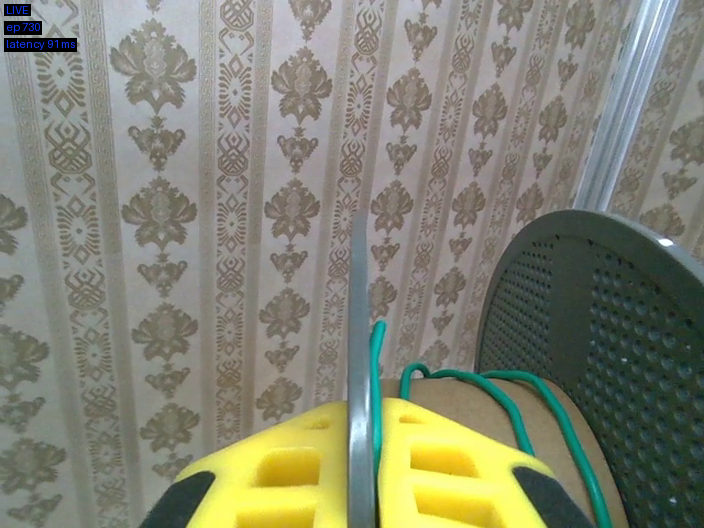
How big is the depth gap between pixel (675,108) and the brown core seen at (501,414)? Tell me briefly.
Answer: 53.6 centimetres.
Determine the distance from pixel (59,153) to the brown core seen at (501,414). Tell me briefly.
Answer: Around 40.4 centimetres.
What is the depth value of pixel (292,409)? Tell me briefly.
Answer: Roughly 61.5 centimetres from the viewpoint.
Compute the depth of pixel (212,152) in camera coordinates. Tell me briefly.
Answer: Estimated at 42.6 centimetres.
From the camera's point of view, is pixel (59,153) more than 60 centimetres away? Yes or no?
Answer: No
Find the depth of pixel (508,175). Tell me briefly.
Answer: About 65.9 centimetres from the camera.
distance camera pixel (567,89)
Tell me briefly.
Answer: The depth is 65.2 centimetres.
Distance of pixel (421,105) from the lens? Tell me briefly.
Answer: 52.9 centimetres or so.
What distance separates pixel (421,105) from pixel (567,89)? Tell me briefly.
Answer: That's roughly 28.1 centimetres.
